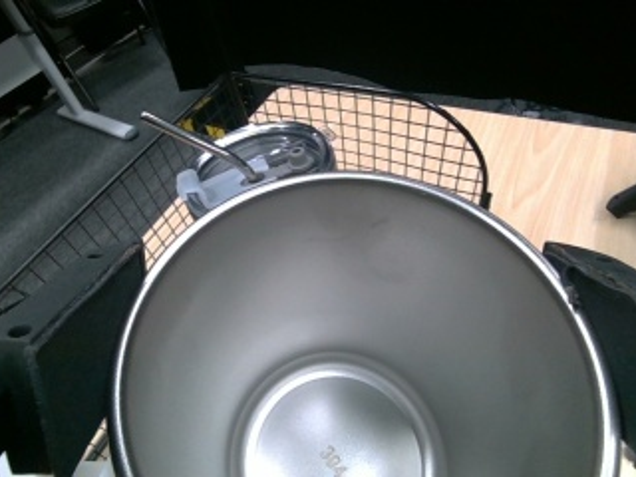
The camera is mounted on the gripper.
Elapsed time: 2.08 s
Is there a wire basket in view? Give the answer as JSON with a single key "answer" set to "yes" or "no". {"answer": "yes"}
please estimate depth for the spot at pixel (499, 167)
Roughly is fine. about 45 centimetres
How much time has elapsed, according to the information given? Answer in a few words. 2.08 seconds
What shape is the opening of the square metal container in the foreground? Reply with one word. Round
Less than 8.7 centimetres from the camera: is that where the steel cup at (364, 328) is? nope
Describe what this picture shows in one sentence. A gripper's dark jaws are on either side of an empty stainless steel cup, with a clear lid and metal straw in a black wire basket behind it on a light wood surface.
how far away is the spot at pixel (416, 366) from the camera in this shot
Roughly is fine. about 11 centimetres
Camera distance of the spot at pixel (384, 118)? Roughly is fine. about 53 centimetres
